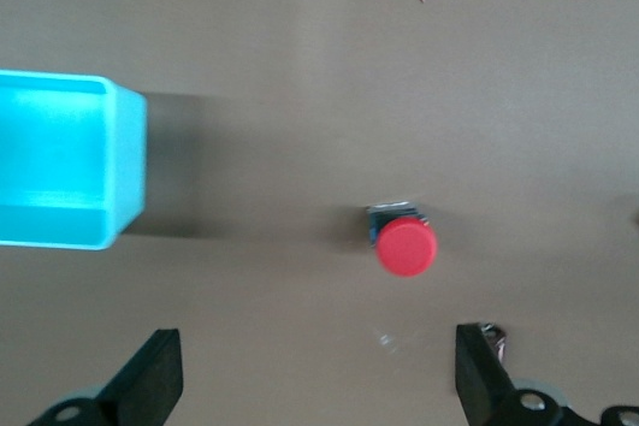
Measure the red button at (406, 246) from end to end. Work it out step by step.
Real span ≈ 3.8 cm
Edge pixels: (406, 217), (406, 276)
Span in pixels = 276 − 217 = 59 px
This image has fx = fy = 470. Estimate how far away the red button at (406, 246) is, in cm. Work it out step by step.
Depth = focal length × real span ÷ span in pixels = 470 × 3.8 ÷ 59 = 30.3 cm
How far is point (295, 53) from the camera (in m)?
0.354
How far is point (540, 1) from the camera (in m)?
0.359
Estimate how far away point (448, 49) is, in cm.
36.0
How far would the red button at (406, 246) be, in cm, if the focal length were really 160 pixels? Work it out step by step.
Depth = focal length × real span ÷ span in pixels = 160 × 3.8 ÷ 59 = 10.3 cm
